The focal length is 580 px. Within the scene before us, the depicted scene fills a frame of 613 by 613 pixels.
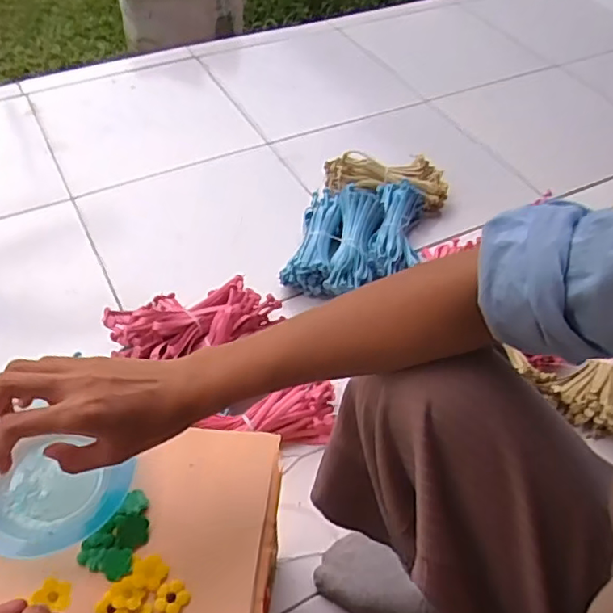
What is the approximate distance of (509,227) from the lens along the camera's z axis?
0.329 metres

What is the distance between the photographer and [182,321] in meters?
0.748

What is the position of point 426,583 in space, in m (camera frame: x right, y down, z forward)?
(0.075, 0.175, 0.361)

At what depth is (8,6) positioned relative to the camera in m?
1.961

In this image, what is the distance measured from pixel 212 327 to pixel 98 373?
0.401 meters

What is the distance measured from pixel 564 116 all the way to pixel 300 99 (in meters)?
0.633

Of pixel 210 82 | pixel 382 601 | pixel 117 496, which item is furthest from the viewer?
pixel 210 82

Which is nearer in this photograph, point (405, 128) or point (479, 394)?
point (479, 394)

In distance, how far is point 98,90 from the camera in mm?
1211

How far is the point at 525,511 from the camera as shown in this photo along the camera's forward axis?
35.6cm

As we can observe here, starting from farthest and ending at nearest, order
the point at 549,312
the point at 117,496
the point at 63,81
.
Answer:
1. the point at 63,81
2. the point at 117,496
3. the point at 549,312

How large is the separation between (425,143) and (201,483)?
97.5 centimetres

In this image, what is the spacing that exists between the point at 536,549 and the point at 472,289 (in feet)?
0.556

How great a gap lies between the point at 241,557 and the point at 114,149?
979mm

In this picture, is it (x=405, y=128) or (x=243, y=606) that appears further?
(x=405, y=128)

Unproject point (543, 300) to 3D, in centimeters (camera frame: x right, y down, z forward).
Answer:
(12.0, -0.3, 29.4)

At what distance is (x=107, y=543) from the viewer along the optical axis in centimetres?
42.2

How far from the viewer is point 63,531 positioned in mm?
420

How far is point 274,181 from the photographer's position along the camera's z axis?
110.5 centimetres

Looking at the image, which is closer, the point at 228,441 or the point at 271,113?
the point at 228,441

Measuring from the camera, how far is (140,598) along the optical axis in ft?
1.313

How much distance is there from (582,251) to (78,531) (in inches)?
15.04

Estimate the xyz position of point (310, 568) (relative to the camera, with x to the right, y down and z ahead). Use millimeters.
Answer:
(5, 295, 643)
